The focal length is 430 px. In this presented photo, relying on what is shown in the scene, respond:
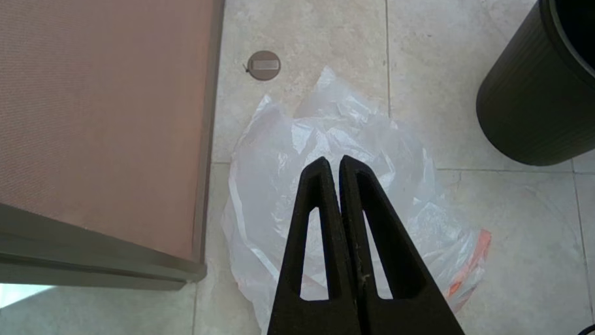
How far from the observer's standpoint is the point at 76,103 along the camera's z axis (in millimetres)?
293

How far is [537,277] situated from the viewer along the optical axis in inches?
26.41

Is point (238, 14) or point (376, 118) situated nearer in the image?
point (376, 118)

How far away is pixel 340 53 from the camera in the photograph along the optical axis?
81.0cm

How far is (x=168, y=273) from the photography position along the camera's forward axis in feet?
1.56

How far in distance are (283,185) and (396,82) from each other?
0.38m

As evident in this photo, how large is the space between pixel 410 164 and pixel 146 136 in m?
0.40

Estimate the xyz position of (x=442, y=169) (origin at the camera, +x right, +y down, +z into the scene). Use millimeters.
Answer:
(247, 4, 730)

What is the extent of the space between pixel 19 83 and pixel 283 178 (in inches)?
12.65

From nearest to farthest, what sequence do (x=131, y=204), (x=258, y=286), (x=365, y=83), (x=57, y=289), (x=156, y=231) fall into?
(x=131, y=204) < (x=156, y=231) < (x=258, y=286) < (x=57, y=289) < (x=365, y=83)

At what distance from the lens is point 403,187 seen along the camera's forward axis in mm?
630

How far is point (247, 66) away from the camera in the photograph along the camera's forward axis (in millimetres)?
796

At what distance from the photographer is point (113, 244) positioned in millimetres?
329

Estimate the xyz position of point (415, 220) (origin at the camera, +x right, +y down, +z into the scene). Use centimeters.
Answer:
(17.1, 7.7, 62.0)

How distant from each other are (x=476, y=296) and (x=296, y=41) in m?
0.54

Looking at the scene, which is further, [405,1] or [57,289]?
[405,1]

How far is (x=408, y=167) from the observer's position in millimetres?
652

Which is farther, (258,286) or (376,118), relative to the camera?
(376,118)

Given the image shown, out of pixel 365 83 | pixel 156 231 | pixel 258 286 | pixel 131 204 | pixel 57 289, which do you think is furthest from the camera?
pixel 365 83

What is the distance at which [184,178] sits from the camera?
568 mm

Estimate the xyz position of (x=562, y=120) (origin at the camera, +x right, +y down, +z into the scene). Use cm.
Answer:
(34.6, -6.1, 56.0)

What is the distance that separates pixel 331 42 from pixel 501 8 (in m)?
0.35

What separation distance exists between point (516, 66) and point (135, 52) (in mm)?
479
